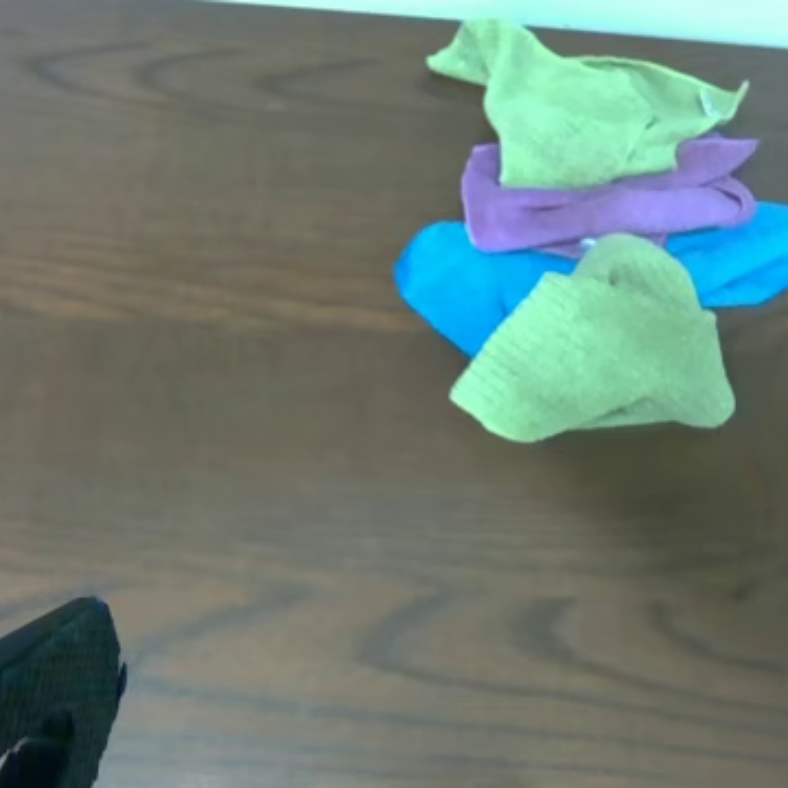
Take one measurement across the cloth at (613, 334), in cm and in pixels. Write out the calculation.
Physical size ≈ 13.4 cm
Edge pixels: (487, 345), (713, 326)
Size in pixels = √((713 − 487)² + (345 − 326)²) = 227 px
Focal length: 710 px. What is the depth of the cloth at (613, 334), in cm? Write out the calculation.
Distance = focal length × physical size / size in pixels = 710 × 13.4 / 227 = 41.9 cm
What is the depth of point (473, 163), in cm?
55.6
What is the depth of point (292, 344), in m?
0.490
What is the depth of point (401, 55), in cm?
63.0
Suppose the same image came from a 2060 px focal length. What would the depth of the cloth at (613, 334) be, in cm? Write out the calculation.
Distance = focal length × physical size / size in pixels = 2060 × 13.4 / 227 = 121.6 cm
